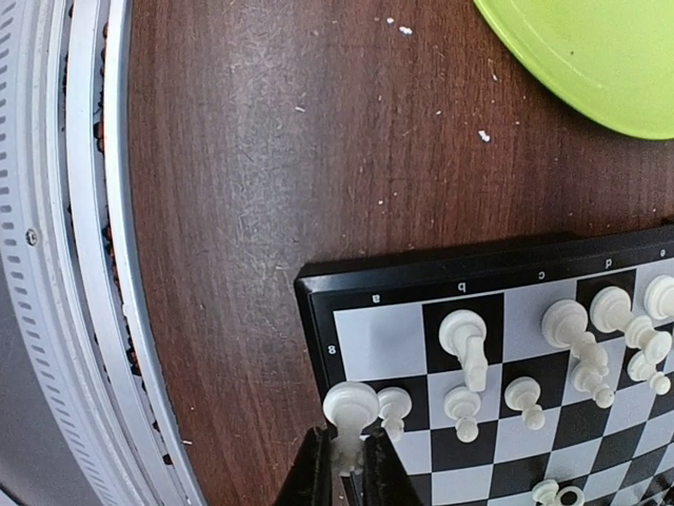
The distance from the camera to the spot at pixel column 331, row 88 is 0.126 m.
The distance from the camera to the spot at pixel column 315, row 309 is 0.132 m.
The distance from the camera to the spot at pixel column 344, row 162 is 0.133 m.
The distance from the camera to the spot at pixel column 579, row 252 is 0.115 m.
